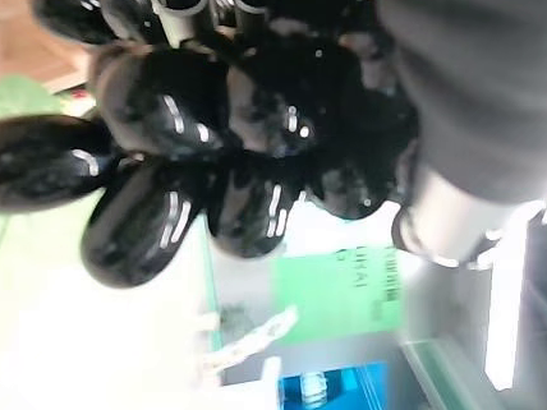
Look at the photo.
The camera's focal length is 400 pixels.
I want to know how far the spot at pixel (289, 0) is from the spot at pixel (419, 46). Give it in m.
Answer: Roughly 0.054 meters.
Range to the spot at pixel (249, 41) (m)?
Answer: Roughly 0.113 meters.
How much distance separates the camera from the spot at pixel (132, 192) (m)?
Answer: Roughly 0.089 meters.
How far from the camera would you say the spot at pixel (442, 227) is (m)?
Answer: Roughly 0.083 meters.
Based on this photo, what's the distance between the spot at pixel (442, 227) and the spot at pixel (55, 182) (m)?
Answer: Roughly 0.082 meters.
